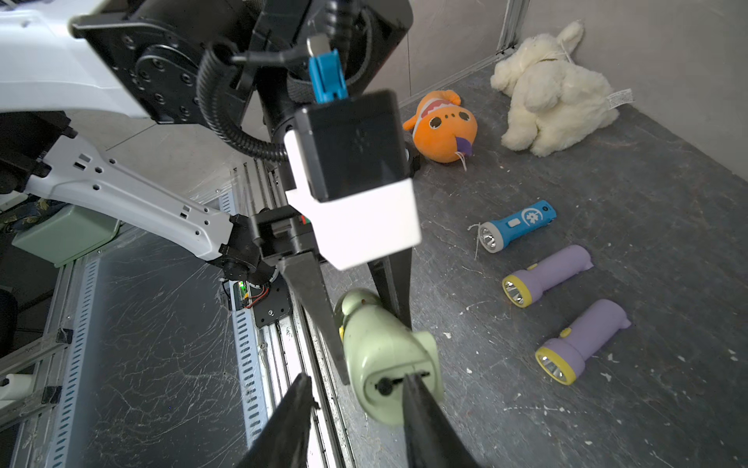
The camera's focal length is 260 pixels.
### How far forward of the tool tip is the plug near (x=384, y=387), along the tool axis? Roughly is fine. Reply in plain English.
Around 0.01 m forward.

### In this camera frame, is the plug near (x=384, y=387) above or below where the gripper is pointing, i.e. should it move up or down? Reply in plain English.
That's a move down.

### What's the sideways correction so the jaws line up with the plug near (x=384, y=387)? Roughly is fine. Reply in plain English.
Maybe 0.01 m to the right.

